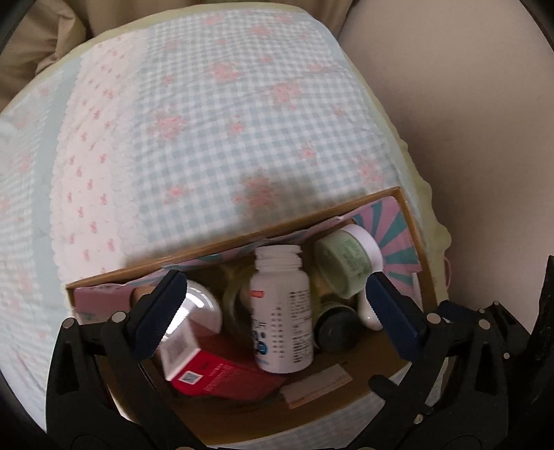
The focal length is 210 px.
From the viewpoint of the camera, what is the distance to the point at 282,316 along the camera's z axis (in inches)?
5.77

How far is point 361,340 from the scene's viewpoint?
0.623 feet

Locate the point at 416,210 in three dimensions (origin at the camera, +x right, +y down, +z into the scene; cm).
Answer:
(22.1, -0.5, 28.9)

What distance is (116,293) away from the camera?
0.160m

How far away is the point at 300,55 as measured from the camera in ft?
1.028

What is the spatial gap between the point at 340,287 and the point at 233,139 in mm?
213

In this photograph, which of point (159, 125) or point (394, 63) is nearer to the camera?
point (159, 125)

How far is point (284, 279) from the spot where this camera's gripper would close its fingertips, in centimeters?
2.8

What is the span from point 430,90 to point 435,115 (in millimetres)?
59

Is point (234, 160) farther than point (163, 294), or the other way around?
point (234, 160)

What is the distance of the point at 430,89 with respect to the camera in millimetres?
326

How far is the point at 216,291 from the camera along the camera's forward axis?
19.9cm

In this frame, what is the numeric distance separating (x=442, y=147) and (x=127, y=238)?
1.930 feet

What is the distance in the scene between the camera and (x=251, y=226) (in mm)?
242

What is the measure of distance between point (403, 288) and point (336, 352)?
0.097 m

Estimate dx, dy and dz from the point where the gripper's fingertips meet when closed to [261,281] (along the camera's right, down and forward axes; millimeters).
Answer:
(-12, 16, 26)

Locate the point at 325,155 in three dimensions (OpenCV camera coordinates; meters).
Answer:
(0.065, -0.079, 0.277)

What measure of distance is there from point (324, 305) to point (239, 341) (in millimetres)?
93

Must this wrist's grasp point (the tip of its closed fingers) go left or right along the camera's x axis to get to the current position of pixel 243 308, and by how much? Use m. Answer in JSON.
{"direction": "left", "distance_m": 0.029}

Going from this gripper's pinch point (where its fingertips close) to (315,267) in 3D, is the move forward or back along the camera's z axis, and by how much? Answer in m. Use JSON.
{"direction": "forward", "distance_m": 0.094}

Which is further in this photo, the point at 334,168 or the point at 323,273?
the point at 334,168

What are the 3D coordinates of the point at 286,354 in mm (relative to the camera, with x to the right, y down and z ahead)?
(7, 107, 137)

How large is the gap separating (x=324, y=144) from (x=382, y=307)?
241 millimetres

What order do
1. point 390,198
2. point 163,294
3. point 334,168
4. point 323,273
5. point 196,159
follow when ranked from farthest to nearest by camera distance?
point 334,168
point 196,159
point 323,273
point 390,198
point 163,294

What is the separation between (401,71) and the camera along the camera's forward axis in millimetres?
379

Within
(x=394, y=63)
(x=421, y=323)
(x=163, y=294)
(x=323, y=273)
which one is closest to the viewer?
(x=421, y=323)

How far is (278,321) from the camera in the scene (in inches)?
5.71
